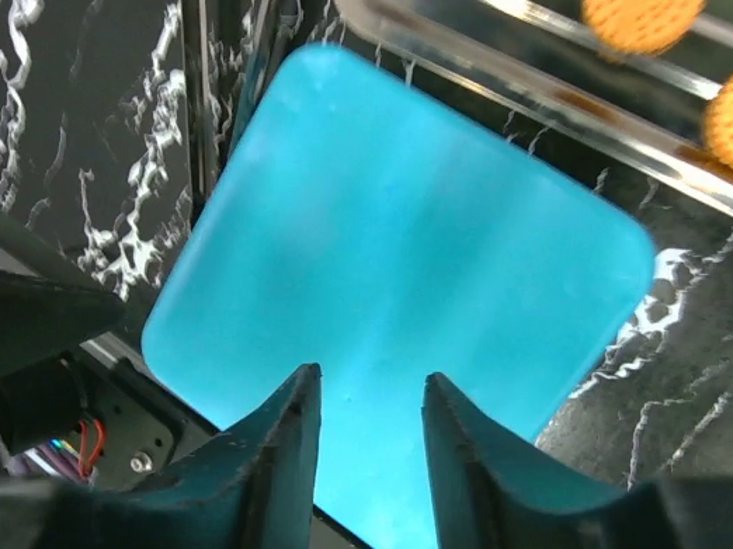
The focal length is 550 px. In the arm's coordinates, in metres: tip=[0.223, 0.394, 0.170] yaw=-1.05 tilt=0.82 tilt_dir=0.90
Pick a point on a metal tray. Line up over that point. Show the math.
Metal tray: pixel (502, 32)
Spot straight below the gripper: (450, 334)
Gap right in the picture ≈ 0.009 m
Gap up in the picture ≈ 0.141 m
Picture right, in the arm's axes = (cos(yaw), sin(yaw)) = (cos(-1.05), sin(-1.05)) = (0.498, -0.867)
Picture up, in the arm's axes = (-sin(yaw), cos(yaw)) = (0.867, 0.498)
Move = gap right × picture right + gap up × picture up = 0.009 × (0.498, -0.867) + 0.141 × (0.867, 0.498) = (0.127, 0.062) m
New position = tip + move = (0.223, 0.394) + (0.127, 0.062) = (0.350, 0.456) m
Length of the move = √(0.127² + 0.062²) = 0.141 m
Lined up before moving (within 0.02 m)? 0.141 ≥ 0.02, so no
